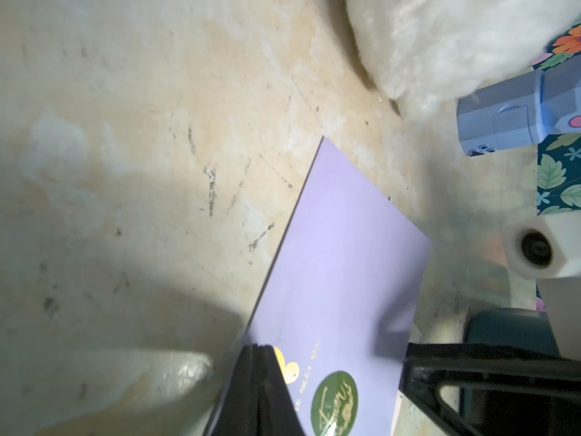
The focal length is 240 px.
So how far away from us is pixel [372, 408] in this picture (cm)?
Around 15.1 cm.
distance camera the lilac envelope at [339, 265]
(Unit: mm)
134 mm.
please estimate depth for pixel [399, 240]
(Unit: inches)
I'd estimate 7.0 in.
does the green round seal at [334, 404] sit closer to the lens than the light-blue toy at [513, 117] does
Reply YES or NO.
YES
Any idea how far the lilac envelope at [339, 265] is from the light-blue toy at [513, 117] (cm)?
22.7 cm
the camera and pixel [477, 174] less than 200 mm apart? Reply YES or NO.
NO
